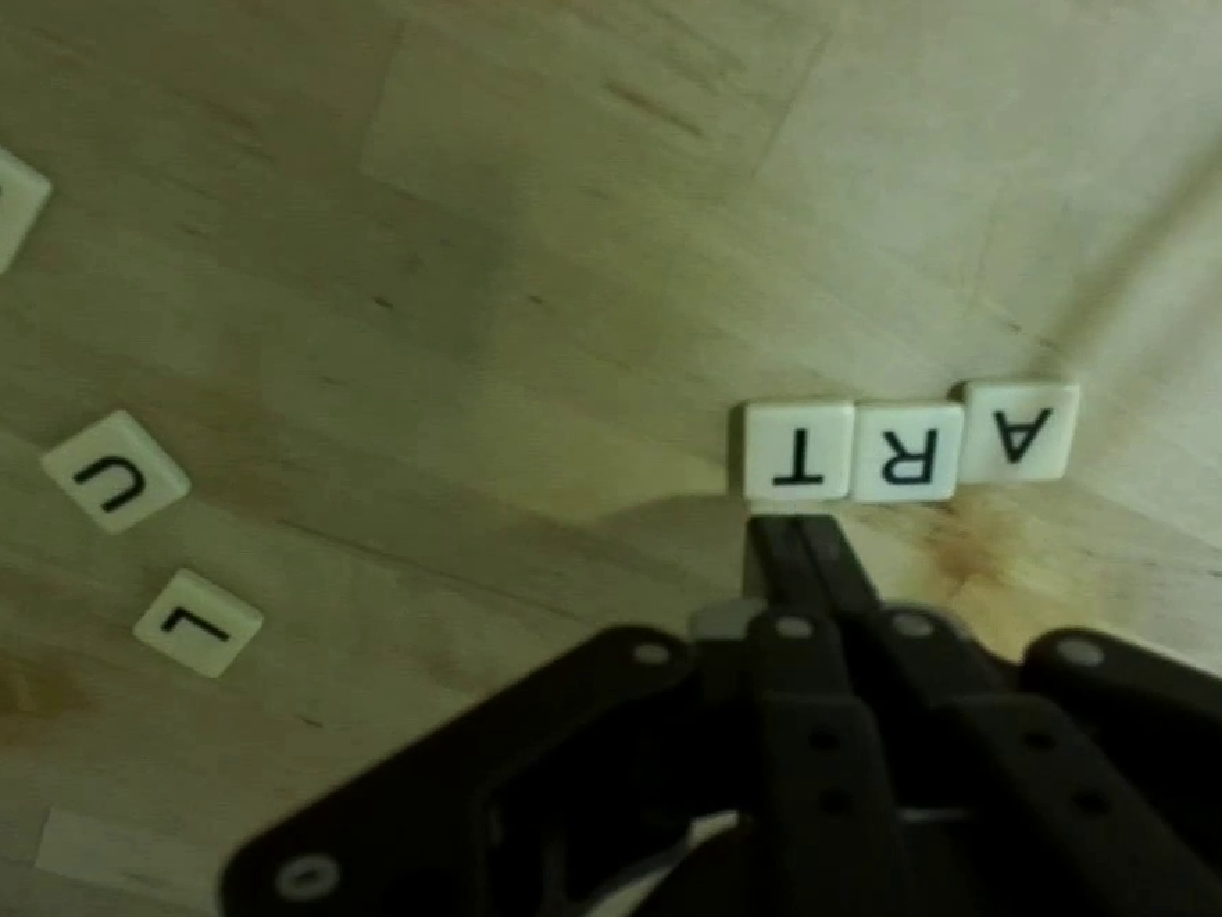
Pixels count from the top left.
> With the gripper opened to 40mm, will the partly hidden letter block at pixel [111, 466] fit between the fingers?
yes
